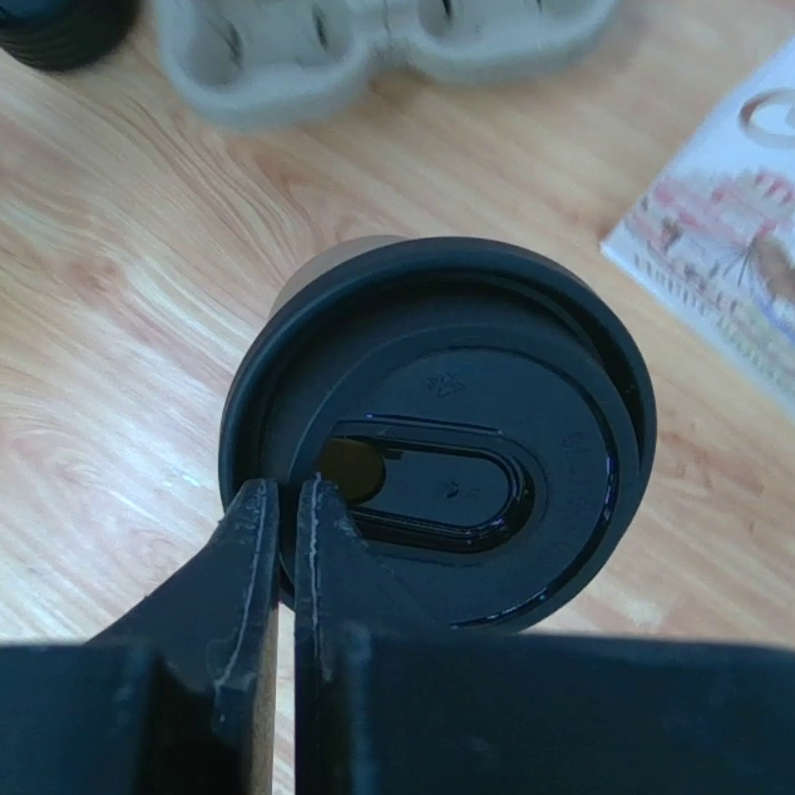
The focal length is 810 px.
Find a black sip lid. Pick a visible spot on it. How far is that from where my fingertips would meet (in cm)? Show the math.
Where the fingertips would meet: pixel (281, 495), depth ≈ 14.9 cm
Black sip lid: pixel (442, 381), depth ≈ 14.5 cm
Forward = object depth - fingertip depth = 14.5 - 14.9 = -0.4 cm
Right of the fingertips ≈ 2.9 cm
Down from the fingertips ≈ -2.1 cm
Distance = √(forward² + right² + down²) = √((-0.4)² + 2.9² + (-2.1)²) = 3.6 cm
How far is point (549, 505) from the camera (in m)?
0.154
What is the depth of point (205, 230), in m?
0.445
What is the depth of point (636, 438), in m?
0.155
